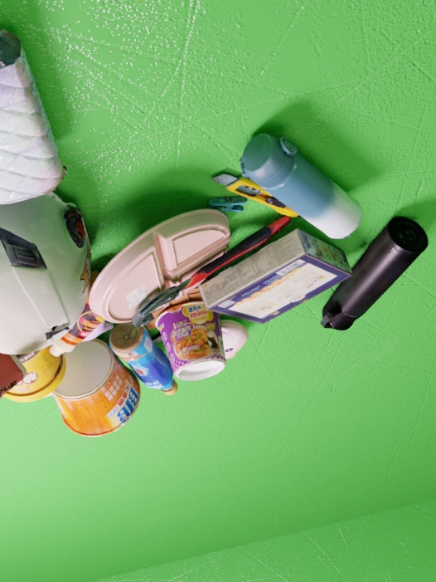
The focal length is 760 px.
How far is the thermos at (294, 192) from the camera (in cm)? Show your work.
Opposite edges: (246, 145), (358, 226)
Physical size parallel to the image plane ≈ 18.2 cm
Apparent size = √((358 − 246)² + (226 − 145)²) = 138 px
Distance = focal length × physical size ÷ apparent size = 760 × 18.2 ÷ 138 = 100.2 cm
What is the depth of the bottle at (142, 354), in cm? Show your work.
Opposite edges: (115, 325), (175, 392)
Physical size parallel to the image plane ≈ 15.7 cm
Apparent size = √((175 − 115)² + (392 − 325)²) = 90 px
Distance = focal length × physical size ÷ apparent size = 760 × 15.7 ÷ 90 = 132.6 cm
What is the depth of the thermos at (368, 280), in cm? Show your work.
Opposite edges: (418, 223), (322, 325)
Physical size parallel to the image plane ≈ 22.6 cm
Apparent size = √((418 − 322)² + (325 − 223)²) = 140 px
Distance = focal length × physical size ÷ apparent size = 760 × 22.6 ÷ 140 = 122.7 cm
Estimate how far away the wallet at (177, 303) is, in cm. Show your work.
Opposite edges: (146, 324), (201, 293)
Physical size parallel to the image plane ≈ 10.2 cm
Apparent size = √((201 − 146)² + (324 − 293)²) = 63 px
Distance = focal length × physical size ÷ apparent size = 760 × 10.2 ÷ 63 = 123.0 cm
